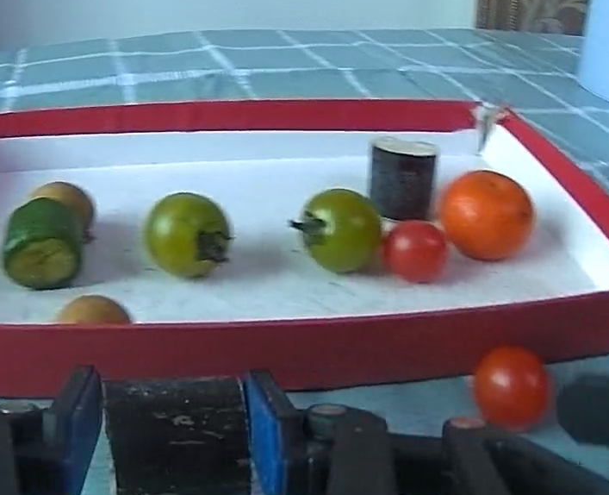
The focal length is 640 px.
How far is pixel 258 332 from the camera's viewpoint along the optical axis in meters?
0.188

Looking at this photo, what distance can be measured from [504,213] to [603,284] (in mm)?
60

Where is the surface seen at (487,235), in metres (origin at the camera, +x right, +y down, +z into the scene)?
(0.082, -0.005, 0.279)

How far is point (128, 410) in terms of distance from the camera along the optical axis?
12.7 centimetres

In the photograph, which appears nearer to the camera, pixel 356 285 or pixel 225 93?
pixel 356 285

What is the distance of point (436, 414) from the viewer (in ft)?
0.679

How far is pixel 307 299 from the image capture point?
254mm

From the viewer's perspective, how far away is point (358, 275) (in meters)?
0.273

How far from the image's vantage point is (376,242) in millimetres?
266

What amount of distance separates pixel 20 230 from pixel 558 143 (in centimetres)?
36.0

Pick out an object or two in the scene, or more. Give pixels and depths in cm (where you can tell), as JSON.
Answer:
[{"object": "small brownish fruit", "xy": [70, 202], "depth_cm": 25.9}, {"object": "cherry tomato", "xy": [415, 252], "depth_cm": 26.2}, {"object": "red tray", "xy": [236, 358]}, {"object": "mandarin", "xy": [485, 215], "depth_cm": 27.8}, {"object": "dark cut cylinder", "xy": [176, 441], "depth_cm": 12.8}]

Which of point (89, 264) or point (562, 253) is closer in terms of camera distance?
point (89, 264)

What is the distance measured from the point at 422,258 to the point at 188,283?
0.096m

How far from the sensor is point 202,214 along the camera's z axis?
9.72 inches

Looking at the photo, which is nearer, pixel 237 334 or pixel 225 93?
pixel 237 334

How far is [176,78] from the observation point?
49.0 cm

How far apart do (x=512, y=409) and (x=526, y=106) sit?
0.367 meters

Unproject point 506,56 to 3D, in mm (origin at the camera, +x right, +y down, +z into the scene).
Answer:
(227, -202, 657)
